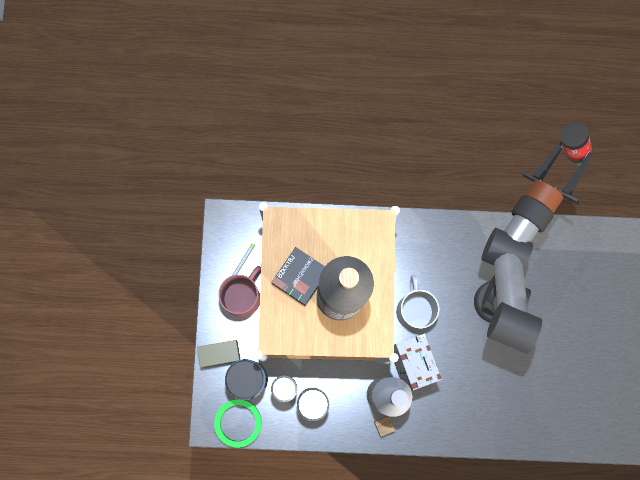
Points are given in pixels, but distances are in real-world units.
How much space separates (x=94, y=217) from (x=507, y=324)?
157.2 cm

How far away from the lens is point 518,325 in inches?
61.00

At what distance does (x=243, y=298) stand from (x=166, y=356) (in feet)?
2.787

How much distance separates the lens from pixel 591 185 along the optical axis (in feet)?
8.997

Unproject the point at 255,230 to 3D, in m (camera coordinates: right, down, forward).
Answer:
(-0.144, -0.021, 1.898)

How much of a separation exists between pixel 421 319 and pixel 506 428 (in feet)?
0.971

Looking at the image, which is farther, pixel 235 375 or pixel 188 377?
pixel 188 377

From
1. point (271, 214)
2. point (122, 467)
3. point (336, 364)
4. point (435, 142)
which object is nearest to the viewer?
point (271, 214)

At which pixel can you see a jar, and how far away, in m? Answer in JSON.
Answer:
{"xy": [246, 379], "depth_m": 1.698}

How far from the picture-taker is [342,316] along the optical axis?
147.5 centimetres

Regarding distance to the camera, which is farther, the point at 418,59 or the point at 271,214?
the point at 418,59

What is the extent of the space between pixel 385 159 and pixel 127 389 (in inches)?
42.69

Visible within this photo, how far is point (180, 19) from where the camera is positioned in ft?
9.199

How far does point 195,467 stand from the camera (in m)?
2.576

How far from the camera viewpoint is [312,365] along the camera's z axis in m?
1.853

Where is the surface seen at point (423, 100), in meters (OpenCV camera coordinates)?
(0.338, -0.455, 2.776)

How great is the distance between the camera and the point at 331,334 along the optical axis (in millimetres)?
1576

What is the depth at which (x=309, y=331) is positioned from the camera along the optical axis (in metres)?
1.576
